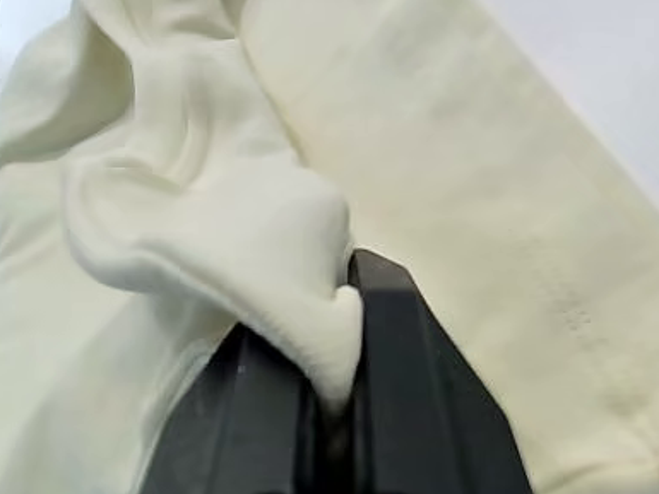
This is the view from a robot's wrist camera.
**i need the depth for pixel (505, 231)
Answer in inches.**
5.1 inches.

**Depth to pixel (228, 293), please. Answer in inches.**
2.6 inches.

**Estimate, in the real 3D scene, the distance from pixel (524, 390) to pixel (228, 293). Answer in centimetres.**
7.8 centimetres.

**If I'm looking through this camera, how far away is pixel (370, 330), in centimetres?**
6.4 centimetres.

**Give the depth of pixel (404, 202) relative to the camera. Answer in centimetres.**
15.0 centimetres.

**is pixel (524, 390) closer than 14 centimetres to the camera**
Yes.

